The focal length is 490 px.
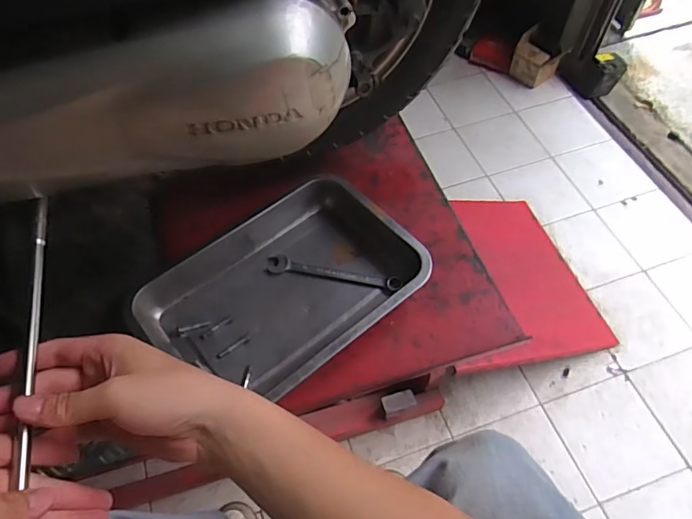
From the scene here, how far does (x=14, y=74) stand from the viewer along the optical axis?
31.4cm

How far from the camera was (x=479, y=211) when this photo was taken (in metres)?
1.244

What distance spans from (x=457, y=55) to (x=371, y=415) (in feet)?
4.386

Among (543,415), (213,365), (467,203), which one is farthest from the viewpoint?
(467,203)

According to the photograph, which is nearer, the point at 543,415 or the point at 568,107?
the point at 543,415

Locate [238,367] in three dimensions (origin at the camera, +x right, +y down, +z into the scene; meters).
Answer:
(-0.119, 0.120, 0.533)

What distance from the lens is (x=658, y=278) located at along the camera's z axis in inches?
47.87

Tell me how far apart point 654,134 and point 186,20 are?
1.641 meters

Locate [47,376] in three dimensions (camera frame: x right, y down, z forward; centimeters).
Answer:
(-21.0, 8.2, 33.4)

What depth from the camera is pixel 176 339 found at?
55.5 centimetres

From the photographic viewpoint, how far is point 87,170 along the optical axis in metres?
0.360

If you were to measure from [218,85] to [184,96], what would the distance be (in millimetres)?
25

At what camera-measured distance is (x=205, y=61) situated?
1.092 ft

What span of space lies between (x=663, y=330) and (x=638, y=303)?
77 mm

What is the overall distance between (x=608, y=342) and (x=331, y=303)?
80.6cm

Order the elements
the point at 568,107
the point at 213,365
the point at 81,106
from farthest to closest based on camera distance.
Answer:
the point at 568,107 → the point at 213,365 → the point at 81,106

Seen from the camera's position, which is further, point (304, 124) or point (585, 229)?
point (585, 229)

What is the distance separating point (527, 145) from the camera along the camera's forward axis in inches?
58.33

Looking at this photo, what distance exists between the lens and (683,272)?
1234mm

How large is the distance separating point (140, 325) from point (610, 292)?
1054 millimetres

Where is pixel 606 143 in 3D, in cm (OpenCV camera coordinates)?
(75.5, -33.4, 145.6)

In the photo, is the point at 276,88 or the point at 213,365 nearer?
the point at 276,88

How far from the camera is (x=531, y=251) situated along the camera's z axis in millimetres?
1192
